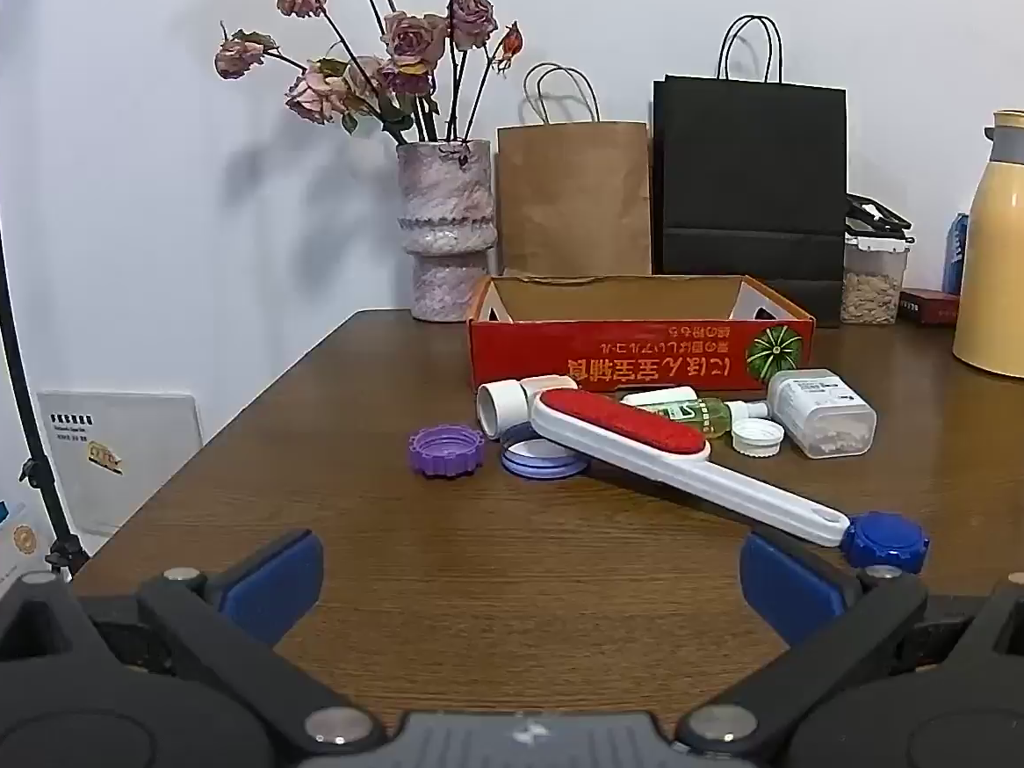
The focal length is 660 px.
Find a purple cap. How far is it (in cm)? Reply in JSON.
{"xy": [447, 452], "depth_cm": 46.1}
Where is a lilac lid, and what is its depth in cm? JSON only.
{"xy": [542, 460], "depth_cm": 45.8}
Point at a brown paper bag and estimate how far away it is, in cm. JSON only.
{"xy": [574, 199], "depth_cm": 86.5}
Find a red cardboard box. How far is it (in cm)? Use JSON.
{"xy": [625, 353], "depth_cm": 60.2}
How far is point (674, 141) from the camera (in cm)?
79.5
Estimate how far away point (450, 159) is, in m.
0.80
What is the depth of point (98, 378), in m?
1.07
